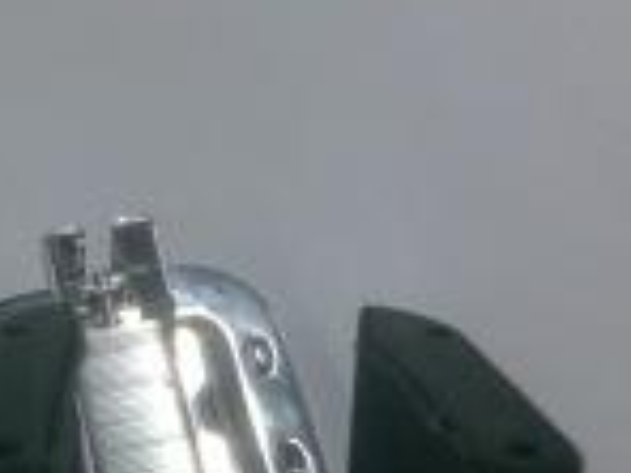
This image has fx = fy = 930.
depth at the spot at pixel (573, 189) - 184 mm.
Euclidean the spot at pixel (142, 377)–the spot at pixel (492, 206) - 99 mm.
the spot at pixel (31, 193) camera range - 163 mm.
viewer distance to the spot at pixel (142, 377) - 95 mm.
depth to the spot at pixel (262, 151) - 176 mm.
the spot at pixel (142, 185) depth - 168 mm.
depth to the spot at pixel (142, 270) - 101 mm.
